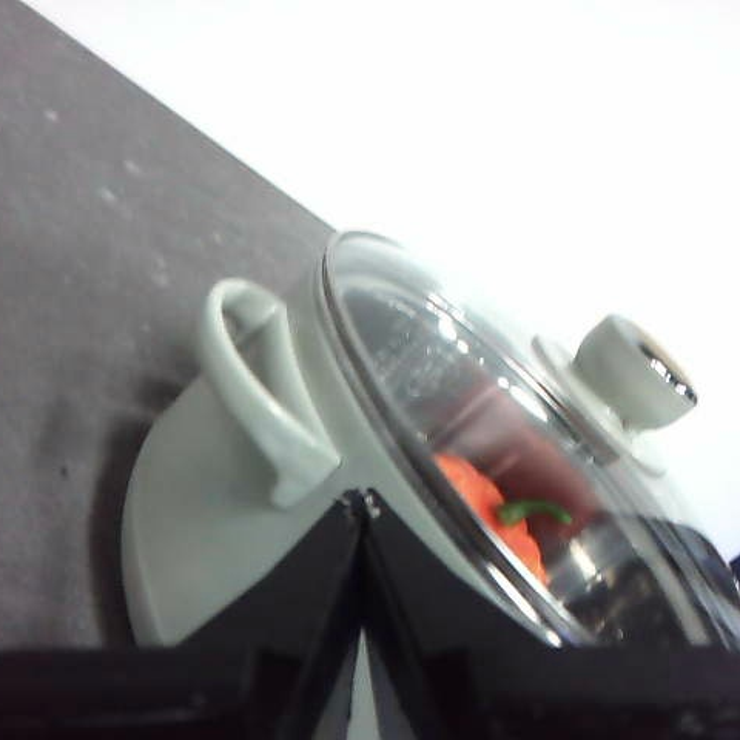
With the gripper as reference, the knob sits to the right.
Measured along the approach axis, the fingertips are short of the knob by 12.7 cm.
